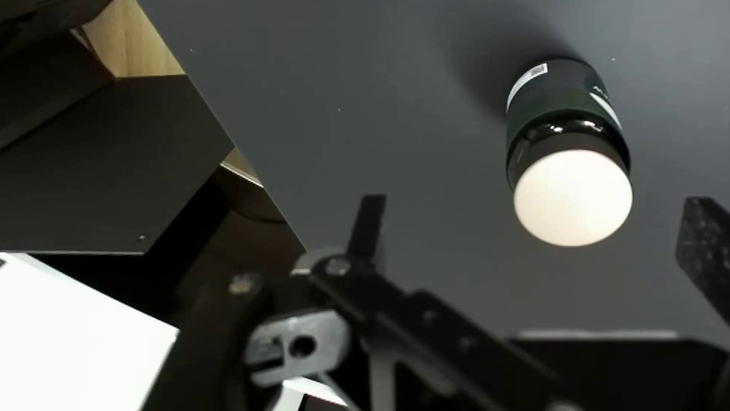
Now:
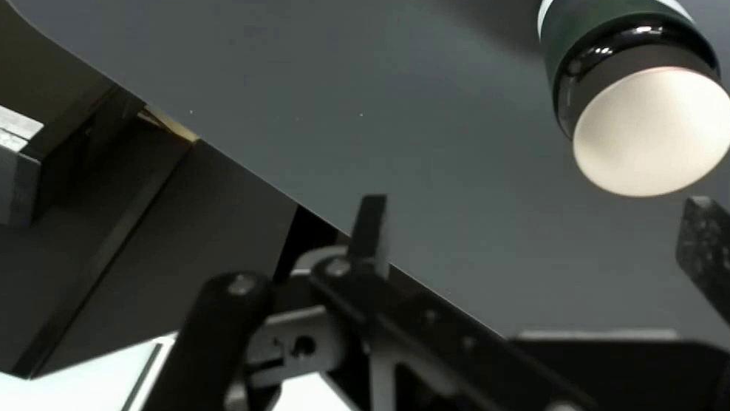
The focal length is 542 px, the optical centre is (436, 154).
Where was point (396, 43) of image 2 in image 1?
[393, 64]
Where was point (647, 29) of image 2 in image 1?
[591, 124]
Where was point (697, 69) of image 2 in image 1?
[615, 161]
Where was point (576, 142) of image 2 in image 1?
[517, 192]
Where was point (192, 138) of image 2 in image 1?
[120, 74]
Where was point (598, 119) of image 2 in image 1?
[539, 173]
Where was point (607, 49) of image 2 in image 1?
[559, 129]
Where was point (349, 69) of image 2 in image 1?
[346, 69]
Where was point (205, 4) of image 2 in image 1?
out of view
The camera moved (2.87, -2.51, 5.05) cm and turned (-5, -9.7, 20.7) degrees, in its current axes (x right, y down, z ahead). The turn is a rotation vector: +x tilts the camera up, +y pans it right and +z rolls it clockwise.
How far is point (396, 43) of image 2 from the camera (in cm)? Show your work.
Match in image 1: (393, 64)
Lens distortion: small
Without the rotation = (393, 64) rotated by (5, 9.7, -20.7) degrees = (445, 21)
Shift in x = 445 - 396 = 49 px
Pixels from centre = 445 - 436 = 9 px
Depth = (focal length * move right - pixels from centre * move ahead) / shift = (542 * 2.87 - 9 * 5.05) / 49 = (1555.54 - 45.45) / 49 = 1510.09 / 49 = 30.8 cm
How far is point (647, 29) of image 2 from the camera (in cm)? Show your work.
Match in image 1: (591, 124)
Lens distortion: small
Without the rotation = (591, 124) rotated by (5, 9.7, -20.7) degrees = (666, -1)
Shift in y = -1 - 29 = -30 px
Pixels from centre = -1 - 154 = -155 px
Depth = (focal length * move down - pixels from centre * move ahead) / shift = (542 * (-2.51) - (-155) * 5.05) / (-30) = (-1360.42 - (-782.75)) / (-30) = -577.67 / (-30) = 19.3 cm
